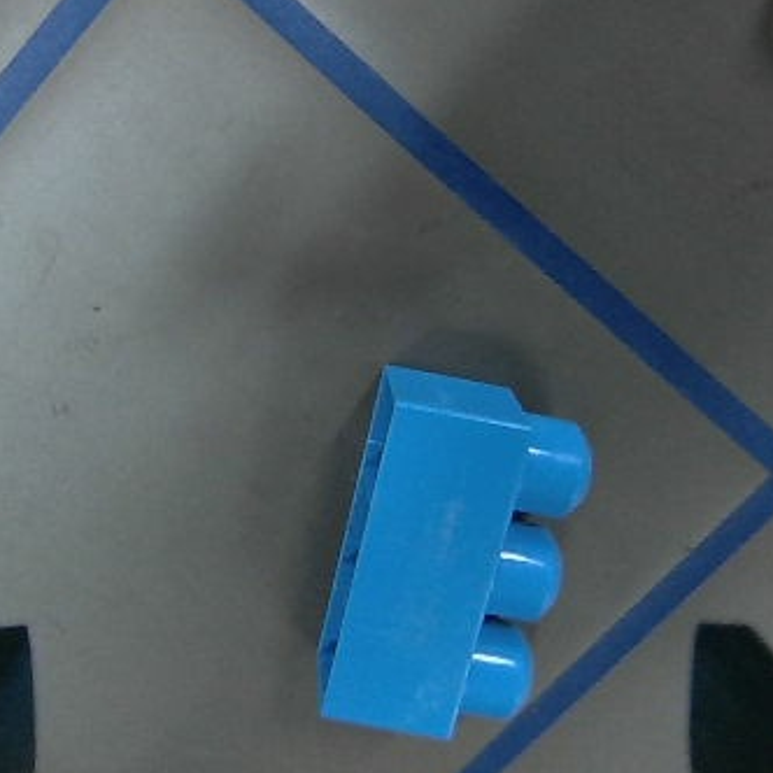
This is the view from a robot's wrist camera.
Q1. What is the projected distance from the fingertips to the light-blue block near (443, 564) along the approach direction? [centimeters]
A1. around 12.6 centimeters

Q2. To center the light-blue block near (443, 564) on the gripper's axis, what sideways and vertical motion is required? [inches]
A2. right 1.1 inches, down 1.6 inches

